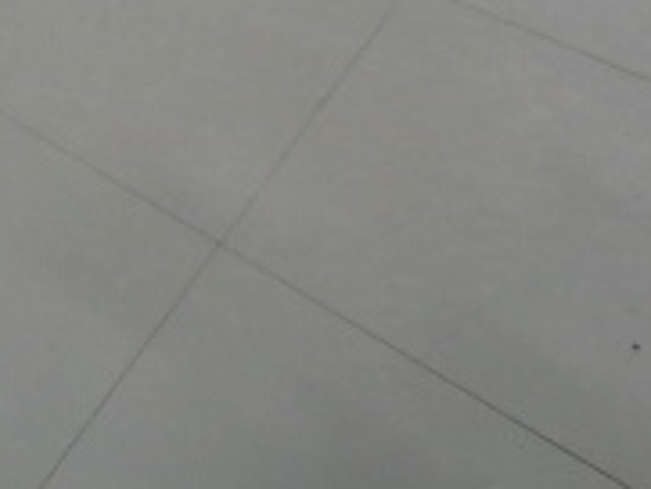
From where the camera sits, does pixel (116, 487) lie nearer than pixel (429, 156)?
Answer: yes
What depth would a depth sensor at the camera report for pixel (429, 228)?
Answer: 18.9 cm
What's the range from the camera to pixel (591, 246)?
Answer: 18.4 cm
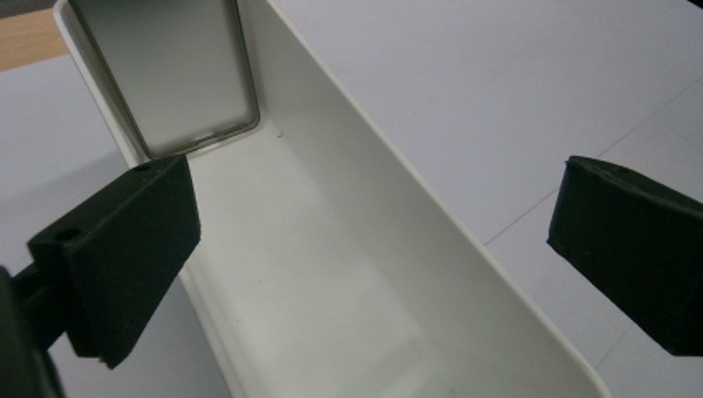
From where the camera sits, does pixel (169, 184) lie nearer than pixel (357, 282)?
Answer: yes
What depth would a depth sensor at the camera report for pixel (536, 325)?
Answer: 12.2 cm
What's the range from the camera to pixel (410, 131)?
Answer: 28.3 cm
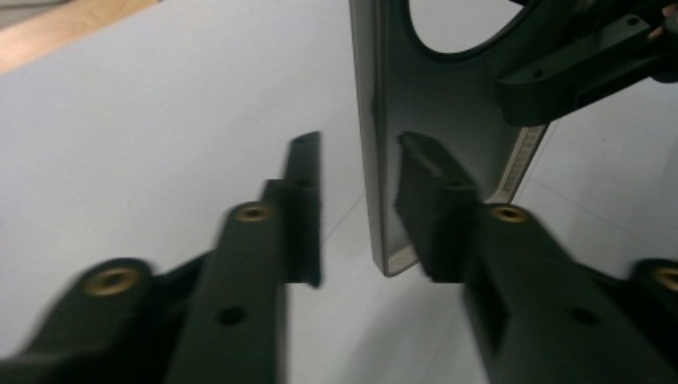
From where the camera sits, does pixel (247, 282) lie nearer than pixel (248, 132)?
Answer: yes
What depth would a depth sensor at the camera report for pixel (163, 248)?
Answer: 21.4 cm
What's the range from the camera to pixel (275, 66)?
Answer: 31.7 cm
